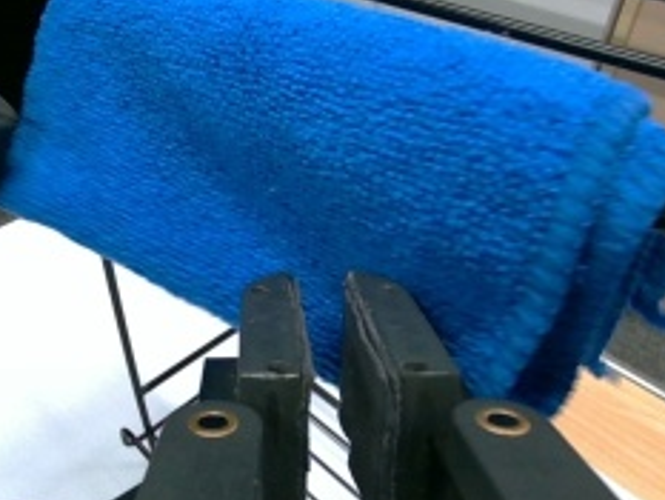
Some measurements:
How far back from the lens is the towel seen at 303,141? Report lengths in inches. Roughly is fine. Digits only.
4
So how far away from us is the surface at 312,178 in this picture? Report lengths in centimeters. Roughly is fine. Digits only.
10
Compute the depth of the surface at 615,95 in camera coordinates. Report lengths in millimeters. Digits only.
99
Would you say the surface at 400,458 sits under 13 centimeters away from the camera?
yes
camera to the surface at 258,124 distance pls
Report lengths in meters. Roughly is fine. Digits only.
0.11
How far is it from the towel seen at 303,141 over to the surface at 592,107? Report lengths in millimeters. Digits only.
44
